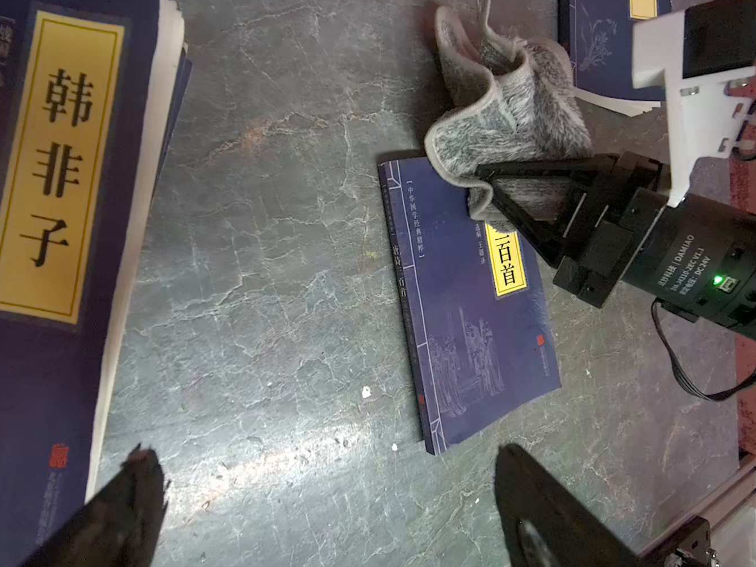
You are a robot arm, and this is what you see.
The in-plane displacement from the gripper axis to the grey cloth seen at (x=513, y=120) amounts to 0.115 metres right and 0.047 metres up.
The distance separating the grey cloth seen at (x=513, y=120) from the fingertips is 0.224 metres.
